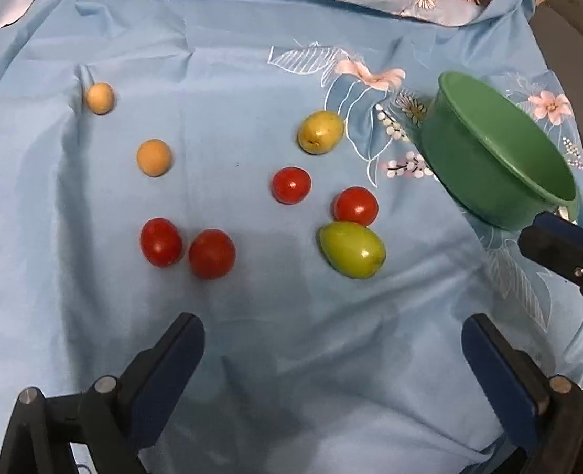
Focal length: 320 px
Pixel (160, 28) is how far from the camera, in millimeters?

277

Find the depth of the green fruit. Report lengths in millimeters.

197

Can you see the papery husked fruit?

no

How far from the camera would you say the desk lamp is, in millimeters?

no desk lamp in this image

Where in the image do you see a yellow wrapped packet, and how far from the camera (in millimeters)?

not in view

